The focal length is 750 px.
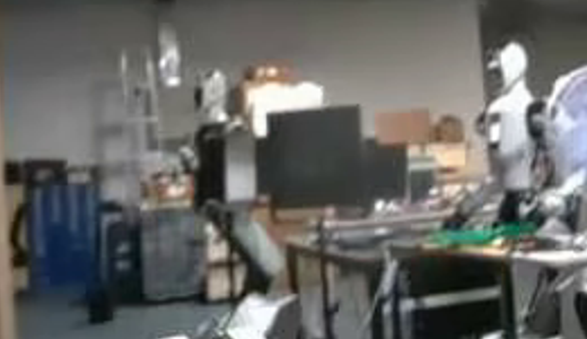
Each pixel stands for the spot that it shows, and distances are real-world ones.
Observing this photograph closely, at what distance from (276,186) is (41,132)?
5750 mm

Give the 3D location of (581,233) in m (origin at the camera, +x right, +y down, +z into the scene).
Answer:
(0.757, 0.171, 1.871)

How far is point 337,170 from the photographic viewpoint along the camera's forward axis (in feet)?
7.585

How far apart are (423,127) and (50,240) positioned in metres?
3.636

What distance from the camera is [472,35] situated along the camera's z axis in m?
7.234

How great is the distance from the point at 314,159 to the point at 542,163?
1132 mm

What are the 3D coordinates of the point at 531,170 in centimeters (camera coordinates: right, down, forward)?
(97.5, 0.6, 293.3)

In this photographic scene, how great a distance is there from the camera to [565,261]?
1.632 metres

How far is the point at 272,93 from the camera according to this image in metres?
7.055

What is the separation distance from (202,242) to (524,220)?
3643 mm

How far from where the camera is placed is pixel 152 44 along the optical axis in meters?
7.537

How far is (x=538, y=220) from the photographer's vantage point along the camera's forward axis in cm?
266.6

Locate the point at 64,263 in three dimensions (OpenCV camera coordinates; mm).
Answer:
(-2066, 851, 7305)

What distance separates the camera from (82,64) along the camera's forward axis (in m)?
7.593

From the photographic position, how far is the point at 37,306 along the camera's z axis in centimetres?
651.5

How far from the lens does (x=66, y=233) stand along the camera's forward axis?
286.14 inches

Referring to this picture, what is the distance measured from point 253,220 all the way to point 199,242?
220.6 cm

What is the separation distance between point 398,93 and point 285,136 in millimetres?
5158
